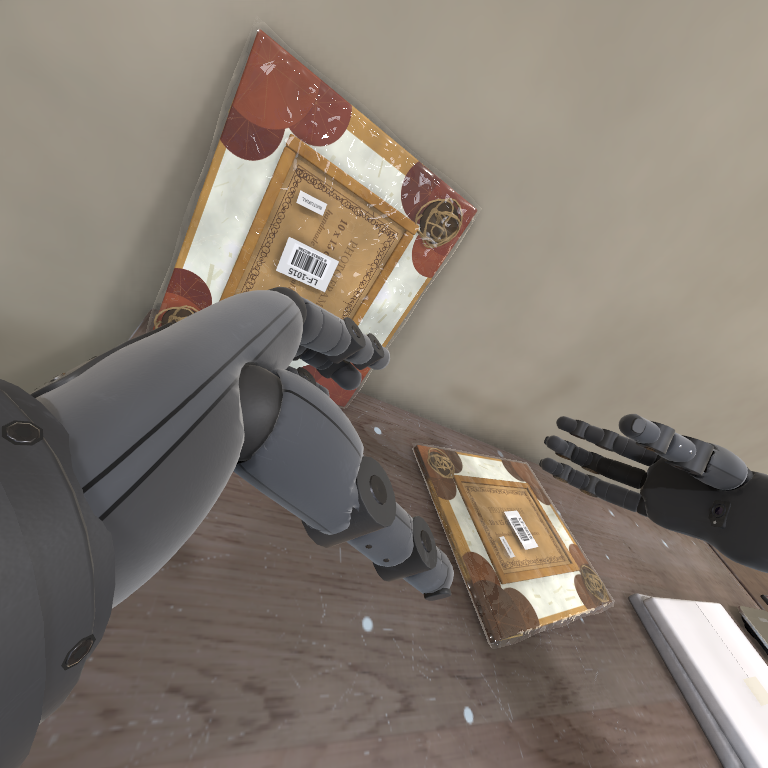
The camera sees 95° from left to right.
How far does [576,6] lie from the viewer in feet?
0.751

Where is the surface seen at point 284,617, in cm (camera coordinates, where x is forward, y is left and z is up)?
(21.2, 6.0, -14.1)

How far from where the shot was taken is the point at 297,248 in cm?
27.9

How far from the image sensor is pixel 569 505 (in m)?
0.546

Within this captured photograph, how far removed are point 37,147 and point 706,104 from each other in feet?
1.624

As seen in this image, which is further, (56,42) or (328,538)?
(56,42)

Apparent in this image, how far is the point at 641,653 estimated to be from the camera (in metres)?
0.393

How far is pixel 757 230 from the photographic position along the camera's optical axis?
0.353 m

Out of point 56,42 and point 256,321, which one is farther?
point 56,42

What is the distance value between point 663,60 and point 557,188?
97 mm

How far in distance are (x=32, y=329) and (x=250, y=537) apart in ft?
0.974

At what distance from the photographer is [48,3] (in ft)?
0.658

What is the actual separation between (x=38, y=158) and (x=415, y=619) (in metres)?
0.426

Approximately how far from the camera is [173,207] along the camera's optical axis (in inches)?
10.83

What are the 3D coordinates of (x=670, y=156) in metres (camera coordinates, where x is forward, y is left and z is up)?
(0.297, -0.242, 0.192)

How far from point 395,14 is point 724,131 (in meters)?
0.283

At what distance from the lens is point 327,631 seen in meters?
0.221

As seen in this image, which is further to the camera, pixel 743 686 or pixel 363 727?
pixel 743 686

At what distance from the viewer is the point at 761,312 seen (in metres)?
0.427

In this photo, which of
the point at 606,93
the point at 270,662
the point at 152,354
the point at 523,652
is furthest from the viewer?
the point at 523,652

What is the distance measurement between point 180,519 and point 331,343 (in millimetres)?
104

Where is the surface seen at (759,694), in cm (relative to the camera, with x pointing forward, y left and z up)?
(41.6, -44.5, -36.8)

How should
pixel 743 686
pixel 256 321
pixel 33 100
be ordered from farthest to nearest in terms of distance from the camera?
pixel 743 686, pixel 33 100, pixel 256 321
